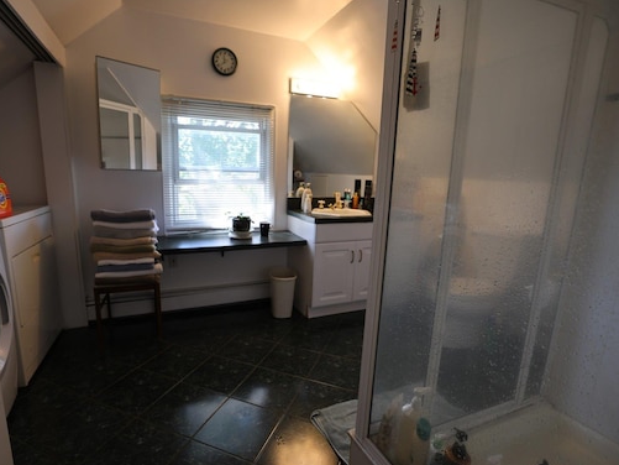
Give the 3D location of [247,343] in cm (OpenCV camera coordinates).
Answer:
(-47, 82, 235)

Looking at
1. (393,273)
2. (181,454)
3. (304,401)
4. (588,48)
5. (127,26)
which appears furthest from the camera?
(127,26)

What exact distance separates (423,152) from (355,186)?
2283mm

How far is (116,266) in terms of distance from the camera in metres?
2.09

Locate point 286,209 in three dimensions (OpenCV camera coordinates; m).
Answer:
(-0.24, -0.22, 3.11)

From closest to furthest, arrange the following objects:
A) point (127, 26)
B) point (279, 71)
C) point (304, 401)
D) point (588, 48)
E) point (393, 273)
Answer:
1. point (588, 48)
2. point (393, 273)
3. point (304, 401)
4. point (127, 26)
5. point (279, 71)

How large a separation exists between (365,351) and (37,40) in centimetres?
227

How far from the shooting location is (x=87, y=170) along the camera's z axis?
233 centimetres

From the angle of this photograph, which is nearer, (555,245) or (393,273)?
(555,245)

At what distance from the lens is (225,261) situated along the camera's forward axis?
2.92 m

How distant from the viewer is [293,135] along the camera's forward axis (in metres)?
2.99

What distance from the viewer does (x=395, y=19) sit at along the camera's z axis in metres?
1.02

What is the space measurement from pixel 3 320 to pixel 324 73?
9.68ft

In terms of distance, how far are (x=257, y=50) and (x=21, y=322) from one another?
257 cm

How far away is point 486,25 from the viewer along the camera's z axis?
86cm

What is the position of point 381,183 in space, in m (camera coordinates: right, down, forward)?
(0.24, -0.16, 1.10)

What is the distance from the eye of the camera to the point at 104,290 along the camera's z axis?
2082 mm

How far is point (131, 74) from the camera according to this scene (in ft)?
7.78

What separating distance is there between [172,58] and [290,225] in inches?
65.8

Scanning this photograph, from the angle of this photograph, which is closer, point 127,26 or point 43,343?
point 43,343

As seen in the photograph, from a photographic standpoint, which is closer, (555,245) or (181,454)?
(555,245)

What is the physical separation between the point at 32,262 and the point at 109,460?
4.12ft

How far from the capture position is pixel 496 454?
34.5 inches
